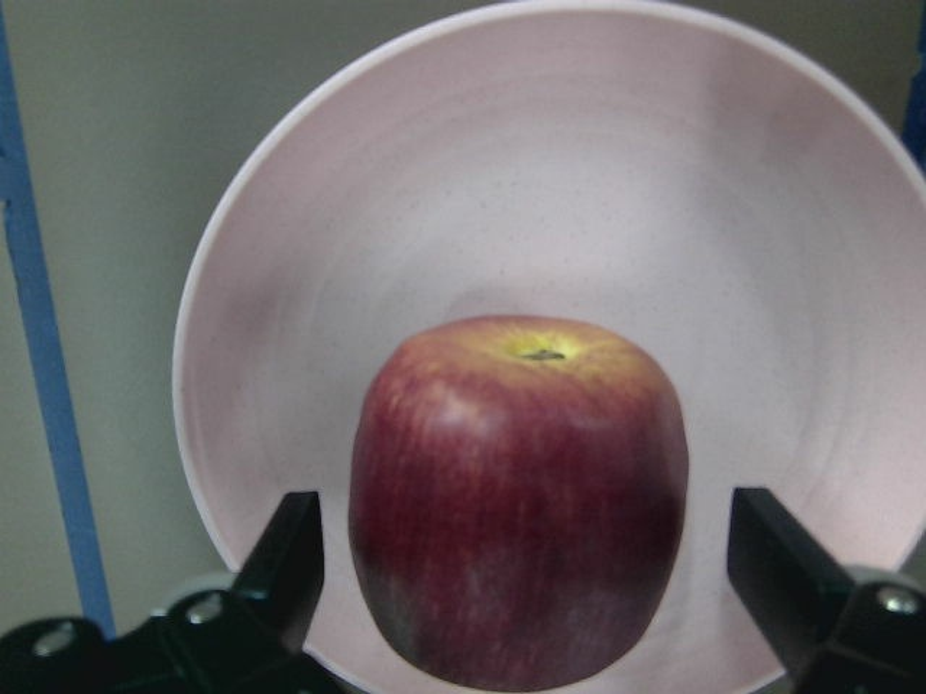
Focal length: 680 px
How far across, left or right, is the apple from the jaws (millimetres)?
Close to 3mm left.

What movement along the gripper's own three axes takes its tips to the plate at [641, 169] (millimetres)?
To get to the plate: 29mm right, 78mm up and 25mm forward.

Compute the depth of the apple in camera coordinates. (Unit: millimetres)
That's 122mm.

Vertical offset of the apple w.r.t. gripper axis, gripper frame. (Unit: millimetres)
Estimate: 24mm up.

